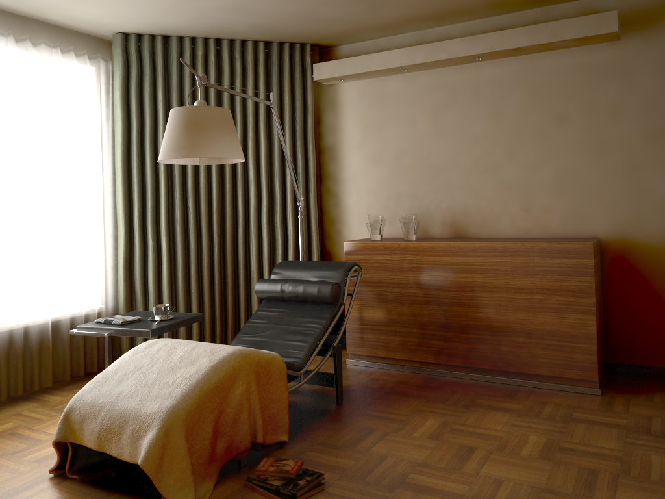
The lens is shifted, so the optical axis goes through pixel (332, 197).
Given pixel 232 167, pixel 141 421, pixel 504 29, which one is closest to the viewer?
pixel 141 421

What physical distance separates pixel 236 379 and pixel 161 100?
245cm

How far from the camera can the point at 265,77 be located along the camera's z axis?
15.1ft

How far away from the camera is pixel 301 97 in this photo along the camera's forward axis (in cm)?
458

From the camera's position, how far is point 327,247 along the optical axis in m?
4.77

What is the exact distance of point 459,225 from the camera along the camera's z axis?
4.22 metres

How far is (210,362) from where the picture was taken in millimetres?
2504

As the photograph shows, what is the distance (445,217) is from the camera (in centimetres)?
427

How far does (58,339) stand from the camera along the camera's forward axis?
12.7 ft

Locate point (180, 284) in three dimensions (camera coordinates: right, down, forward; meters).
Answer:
(-1.13, 0.65, 4.26)

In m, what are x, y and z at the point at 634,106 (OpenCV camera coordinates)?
(1.92, -0.58, 3.65)

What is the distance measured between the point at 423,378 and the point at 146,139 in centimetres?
260

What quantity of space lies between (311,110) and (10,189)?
86.5 inches

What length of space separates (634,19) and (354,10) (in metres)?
1.79

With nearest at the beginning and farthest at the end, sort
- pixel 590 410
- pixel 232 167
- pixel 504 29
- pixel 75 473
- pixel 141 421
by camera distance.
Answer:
pixel 141 421 → pixel 75 473 → pixel 590 410 → pixel 504 29 → pixel 232 167

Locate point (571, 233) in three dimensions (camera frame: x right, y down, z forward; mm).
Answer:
(1597, 239, 3838)

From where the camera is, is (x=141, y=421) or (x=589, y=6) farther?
(x=589, y=6)

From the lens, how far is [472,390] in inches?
139

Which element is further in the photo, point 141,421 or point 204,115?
point 204,115

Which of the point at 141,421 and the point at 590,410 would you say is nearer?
the point at 141,421

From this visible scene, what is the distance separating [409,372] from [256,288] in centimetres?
122

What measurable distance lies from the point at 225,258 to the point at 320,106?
148 centimetres

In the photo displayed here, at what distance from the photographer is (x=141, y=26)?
13.3ft
